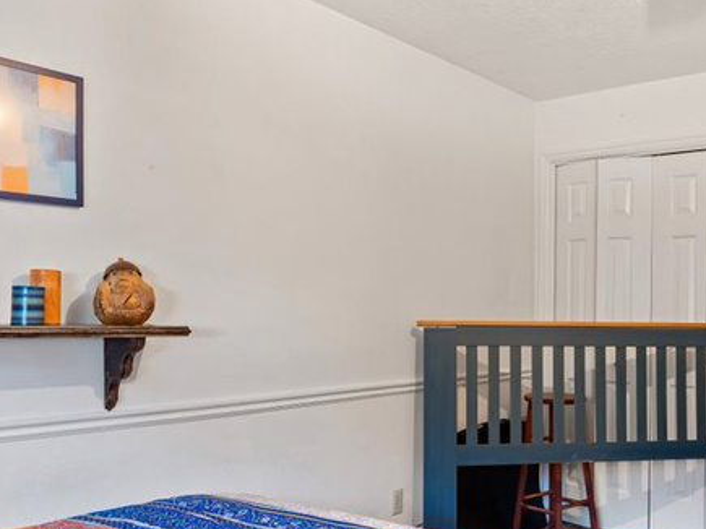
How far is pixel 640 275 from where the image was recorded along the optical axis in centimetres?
368

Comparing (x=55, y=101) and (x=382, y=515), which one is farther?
(x=382, y=515)

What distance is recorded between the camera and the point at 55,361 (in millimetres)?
2352

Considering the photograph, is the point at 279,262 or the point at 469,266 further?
the point at 469,266

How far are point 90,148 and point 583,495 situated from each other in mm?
2773

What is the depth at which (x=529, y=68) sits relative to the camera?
11.8ft

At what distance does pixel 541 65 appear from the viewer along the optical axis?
3521mm

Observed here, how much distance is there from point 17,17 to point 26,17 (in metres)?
0.03

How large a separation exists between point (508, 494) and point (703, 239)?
159 cm

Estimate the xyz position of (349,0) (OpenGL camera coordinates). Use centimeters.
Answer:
(1, 101, -299)

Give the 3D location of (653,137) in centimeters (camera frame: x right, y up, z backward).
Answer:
(154, 66, -360)

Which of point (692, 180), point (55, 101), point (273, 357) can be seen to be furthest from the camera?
point (692, 180)

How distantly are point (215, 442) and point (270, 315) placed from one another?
482 millimetres

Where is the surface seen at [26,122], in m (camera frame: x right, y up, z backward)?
(-0.85, 0.38, -2.32)

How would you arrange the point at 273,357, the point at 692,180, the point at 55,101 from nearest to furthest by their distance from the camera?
the point at 55,101, the point at 273,357, the point at 692,180

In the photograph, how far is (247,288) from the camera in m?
2.79

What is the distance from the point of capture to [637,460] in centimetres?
309

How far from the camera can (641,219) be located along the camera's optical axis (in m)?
3.69

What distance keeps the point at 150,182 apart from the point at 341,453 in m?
1.26

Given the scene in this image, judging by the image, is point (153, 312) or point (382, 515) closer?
point (153, 312)

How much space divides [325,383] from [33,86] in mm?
1404

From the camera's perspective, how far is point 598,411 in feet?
10.2

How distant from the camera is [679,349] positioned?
303cm
